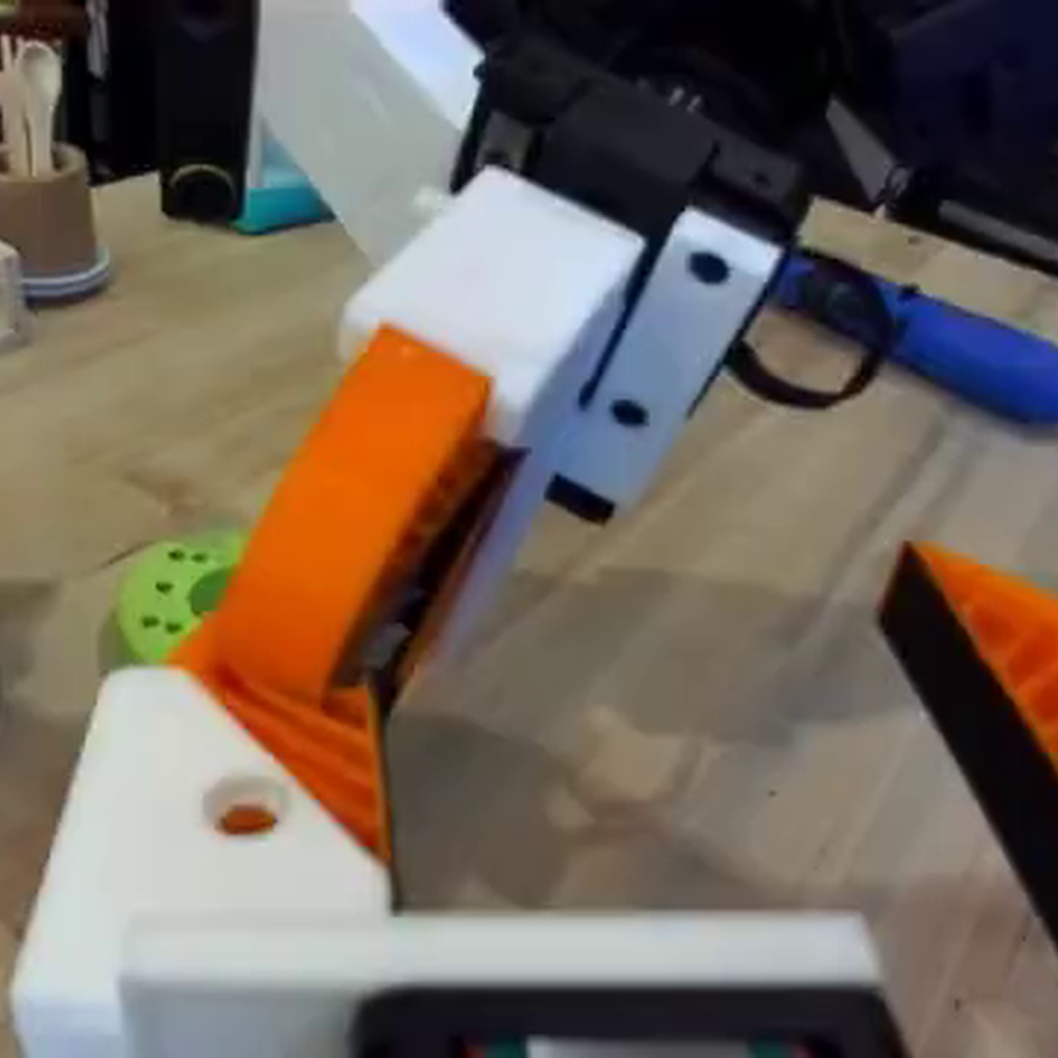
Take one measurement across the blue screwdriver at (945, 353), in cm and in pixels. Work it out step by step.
Actual span: about 4.1 cm
Edge pixels: (934, 381), (963, 313)
Span in the image = sqrt((963 - 934)^2 + (381 - 313)^2) = 74 px
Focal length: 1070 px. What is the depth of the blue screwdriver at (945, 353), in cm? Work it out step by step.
Distance from the camera = focal length * actual span / span in the image = 1070 * 4.1 / 74 = 59.3 cm
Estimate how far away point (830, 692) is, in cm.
42.1
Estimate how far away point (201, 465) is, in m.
0.488
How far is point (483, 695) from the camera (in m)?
0.396
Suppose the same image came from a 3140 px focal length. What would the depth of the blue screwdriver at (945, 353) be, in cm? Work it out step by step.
Distance from the camera = focal length * actual span / span in the image = 3140 * 4.1 / 74 = 174.0 cm
